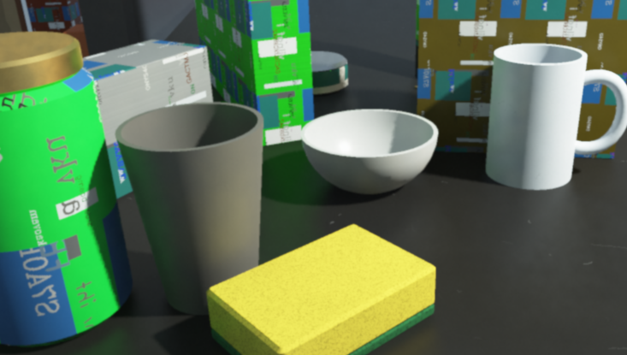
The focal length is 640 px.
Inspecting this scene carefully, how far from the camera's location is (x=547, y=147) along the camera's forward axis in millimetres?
470

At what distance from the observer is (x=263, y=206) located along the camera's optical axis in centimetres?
48.0

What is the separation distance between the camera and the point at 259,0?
541mm

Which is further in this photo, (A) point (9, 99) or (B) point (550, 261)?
(B) point (550, 261)

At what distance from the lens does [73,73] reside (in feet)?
1.023

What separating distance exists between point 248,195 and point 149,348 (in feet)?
0.312

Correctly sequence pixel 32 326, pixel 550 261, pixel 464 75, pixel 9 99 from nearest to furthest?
pixel 9 99 < pixel 32 326 < pixel 550 261 < pixel 464 75

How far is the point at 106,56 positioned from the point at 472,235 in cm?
32.6

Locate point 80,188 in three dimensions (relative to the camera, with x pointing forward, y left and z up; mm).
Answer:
(320, 116, -6)

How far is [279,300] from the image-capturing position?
12.41 inches

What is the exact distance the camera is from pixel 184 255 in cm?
33.9

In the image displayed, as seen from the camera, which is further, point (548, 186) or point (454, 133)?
point (454, 133)

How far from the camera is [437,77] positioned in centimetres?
53.5

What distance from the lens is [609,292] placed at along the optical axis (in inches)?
14.15

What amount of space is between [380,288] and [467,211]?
0.160m

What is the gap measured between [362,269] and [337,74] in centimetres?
42.0

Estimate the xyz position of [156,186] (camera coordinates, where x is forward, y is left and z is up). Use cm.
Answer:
(31.9, 7.8, -0.4)
